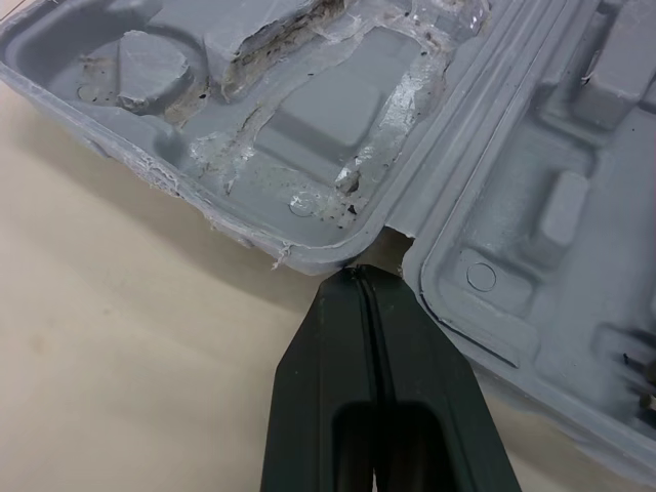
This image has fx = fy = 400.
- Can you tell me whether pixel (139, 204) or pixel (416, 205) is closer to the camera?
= pixel (416, 205)
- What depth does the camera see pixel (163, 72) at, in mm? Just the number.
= 110
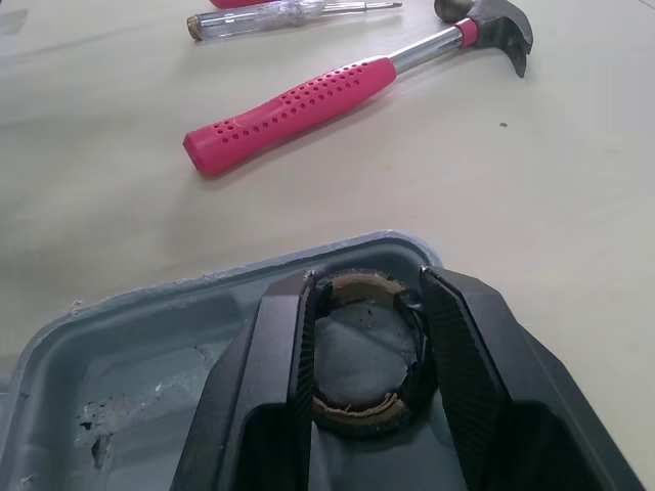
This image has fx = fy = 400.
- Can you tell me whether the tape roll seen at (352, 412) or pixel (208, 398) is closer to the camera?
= pixel (208, 398)
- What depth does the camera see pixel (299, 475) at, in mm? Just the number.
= 67
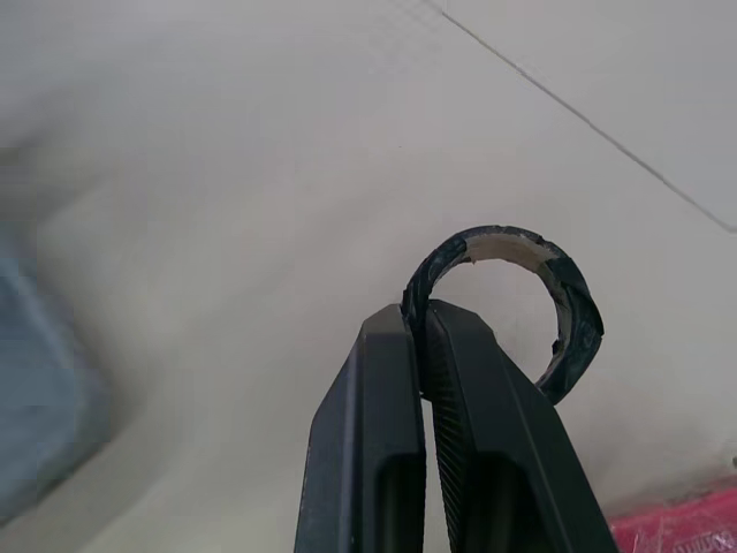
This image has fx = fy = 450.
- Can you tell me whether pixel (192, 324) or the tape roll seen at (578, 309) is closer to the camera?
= tape roll seen at (578, 309)
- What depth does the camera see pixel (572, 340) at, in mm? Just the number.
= 85
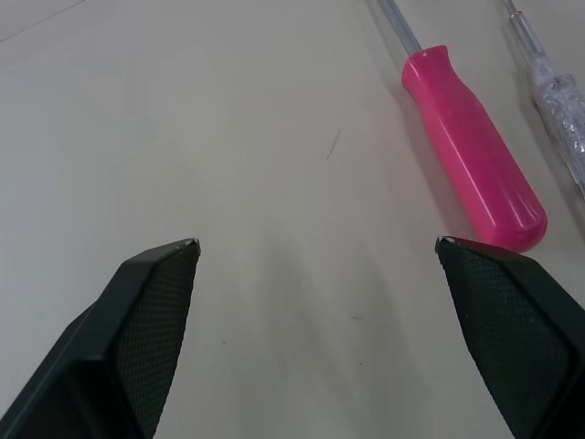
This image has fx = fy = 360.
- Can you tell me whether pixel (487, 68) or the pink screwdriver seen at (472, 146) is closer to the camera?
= pink screwdriver seen at (472, 146)
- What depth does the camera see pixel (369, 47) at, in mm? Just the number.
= 173
